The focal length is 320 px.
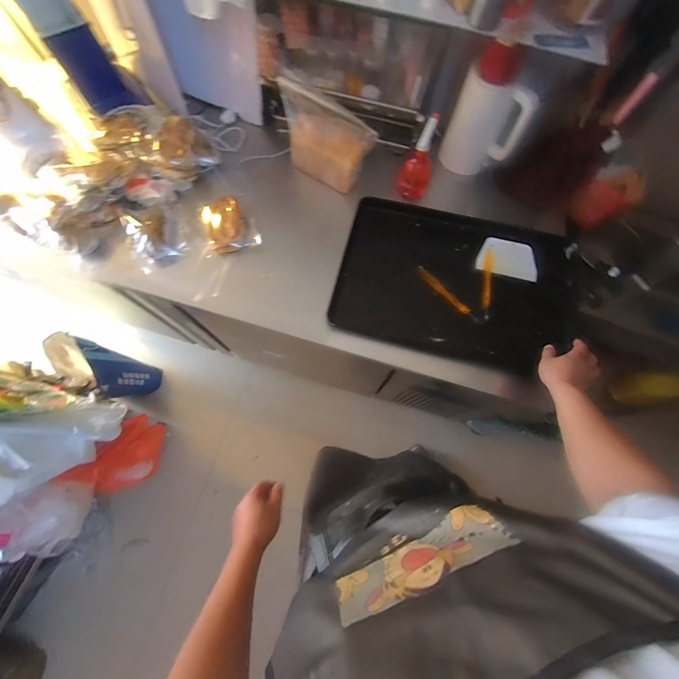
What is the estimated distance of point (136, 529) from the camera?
1.37 meters

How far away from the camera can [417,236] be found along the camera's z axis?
84.9 cm

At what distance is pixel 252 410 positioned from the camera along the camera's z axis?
150.6cm

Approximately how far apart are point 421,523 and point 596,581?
0.17 meters

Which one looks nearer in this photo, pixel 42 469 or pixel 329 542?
pixel 329 542

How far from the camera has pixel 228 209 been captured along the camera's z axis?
826 mm

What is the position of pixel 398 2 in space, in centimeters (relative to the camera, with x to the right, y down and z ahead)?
(11.8, -66.8, 59.6)

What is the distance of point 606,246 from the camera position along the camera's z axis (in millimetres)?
1092

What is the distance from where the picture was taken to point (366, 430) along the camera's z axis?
1.47 meters

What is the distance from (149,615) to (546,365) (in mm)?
1749

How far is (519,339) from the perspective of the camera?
76.7 cm

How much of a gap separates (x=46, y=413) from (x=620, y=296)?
185.2 centimetres

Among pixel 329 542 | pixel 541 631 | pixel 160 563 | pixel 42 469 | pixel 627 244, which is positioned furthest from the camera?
pixel 160 563

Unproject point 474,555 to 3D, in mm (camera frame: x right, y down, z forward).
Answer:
(116, 184, 279)

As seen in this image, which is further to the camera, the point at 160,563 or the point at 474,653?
the point at 160,563

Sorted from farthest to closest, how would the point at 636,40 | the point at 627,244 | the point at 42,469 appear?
the point at 627,244
the point at 42,469
the point at 636,40

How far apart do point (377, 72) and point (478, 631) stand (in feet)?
3.59

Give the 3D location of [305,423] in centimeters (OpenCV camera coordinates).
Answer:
(-15.4, 37.4, 146.3)

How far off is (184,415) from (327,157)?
4.152ft

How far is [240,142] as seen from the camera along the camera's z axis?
0.95 meters

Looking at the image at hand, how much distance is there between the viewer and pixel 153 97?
101.6 cm

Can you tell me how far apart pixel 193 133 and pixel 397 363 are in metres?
0.86
